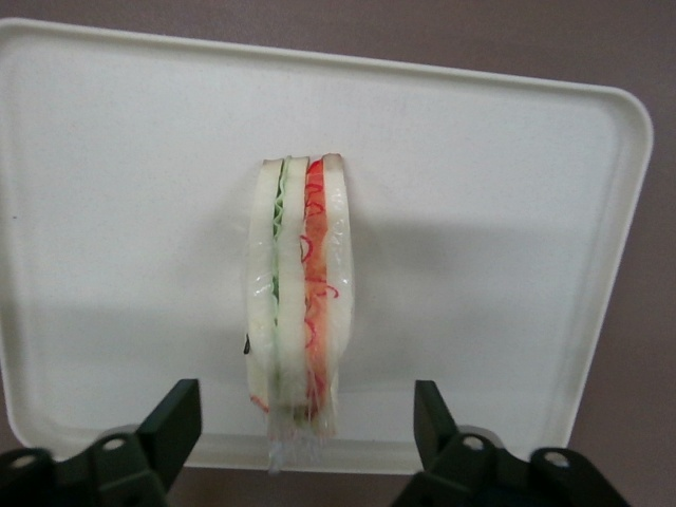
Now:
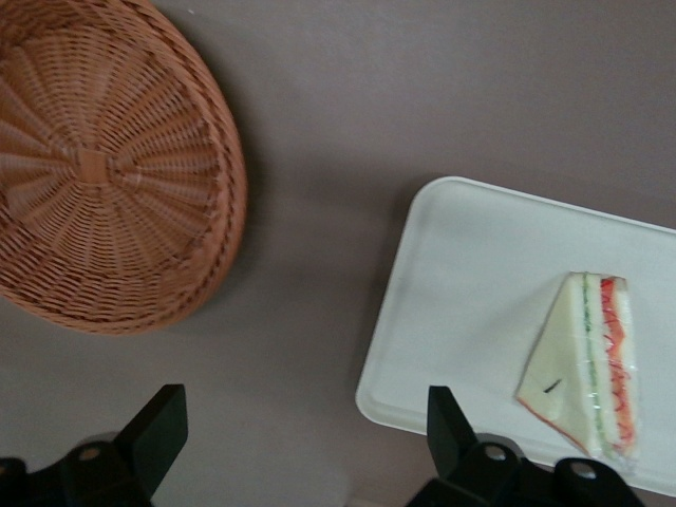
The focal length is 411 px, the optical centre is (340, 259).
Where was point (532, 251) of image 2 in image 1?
[199, 138]
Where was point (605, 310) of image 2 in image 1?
[310, 202]
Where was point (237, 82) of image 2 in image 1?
out of view
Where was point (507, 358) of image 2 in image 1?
[227, 317]
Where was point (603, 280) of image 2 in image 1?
[312, 163]
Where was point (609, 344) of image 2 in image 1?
[306, 248]
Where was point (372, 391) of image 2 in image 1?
[49, 411]
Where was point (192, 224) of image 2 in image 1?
out of view
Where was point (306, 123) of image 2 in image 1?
out of view
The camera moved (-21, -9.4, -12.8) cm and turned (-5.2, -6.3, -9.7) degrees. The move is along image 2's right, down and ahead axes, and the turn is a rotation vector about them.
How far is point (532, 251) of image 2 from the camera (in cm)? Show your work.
In image 1: (199, 138)
Lens distortion: small
Without the rotation = (199, 138) rotated by (5.2, 6.3, 9.7) degrees = (269, 82)
Parallax in x = 269 - 532 = -263 px
Pixels from centre = 269 - 340 = -71 px
Depth = (focal length * move right - pixels from centre * move ahead) / parallax = (411 * (-21) - (-71) * (-12.8)) / (-263) = (-8631 - 908.8) / (-263) = -9539.8 / (-263) = 36.3 cm
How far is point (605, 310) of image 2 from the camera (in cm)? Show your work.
In image 1: (310, 202)
Lens distortion: small
Without the rotation = (310, 202) rotated by (5.2, 6.3, 9.7) degrees = (368, 163)
Parallax in x = 368 - 605 = -237 px
Pixels from centre = 368 - 340 = 28 px
Depth = (focal length * move right - pixels from centre * move ahead) / parallax = (411 * (-21) - 28 * (-12.8)) / (-237) = (-8631 - (-358.4)) / (-237) = -8272.6 / (-237) = 34.9 cm
